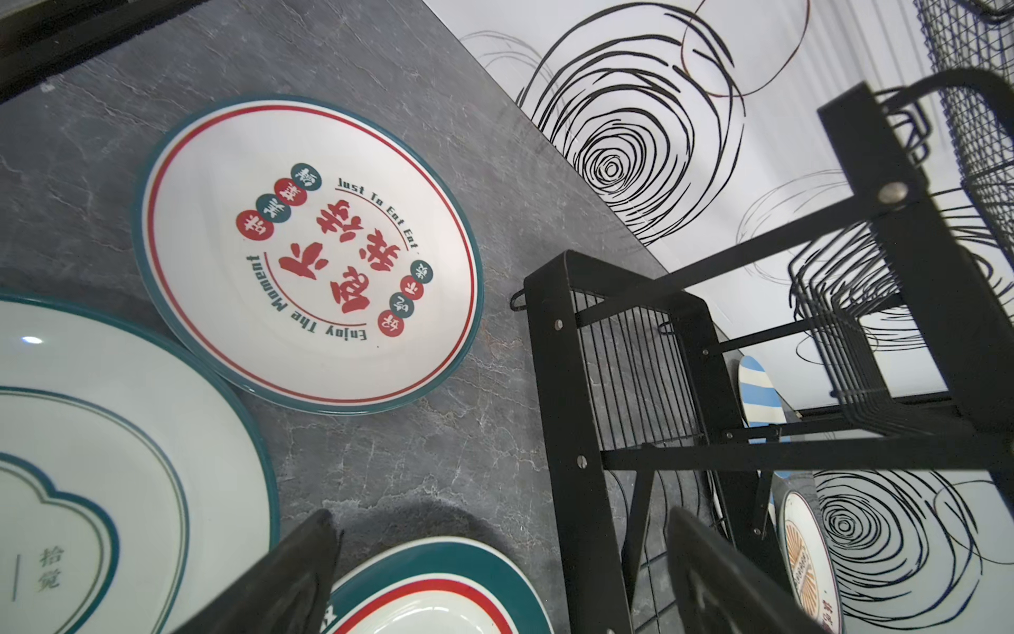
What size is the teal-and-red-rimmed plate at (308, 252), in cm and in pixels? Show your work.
True size ≈ 19.6 cm
Edge pixels: (245, 389), (373, 123)
Apparent size = √((373 - 245)² + (389 - 123)²) = 295 px
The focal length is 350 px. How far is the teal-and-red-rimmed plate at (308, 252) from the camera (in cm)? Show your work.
Depth = focal length · true size / apparent size = 350 · 19.6 / 295 = 23.3 cm
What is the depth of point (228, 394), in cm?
17.3
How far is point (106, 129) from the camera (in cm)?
18.7
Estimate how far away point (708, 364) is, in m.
0.443
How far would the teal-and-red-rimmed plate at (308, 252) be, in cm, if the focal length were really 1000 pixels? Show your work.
Depth = focal length · true size / apparent size = 1000 · 19.6 / 295 = 66.4 cm
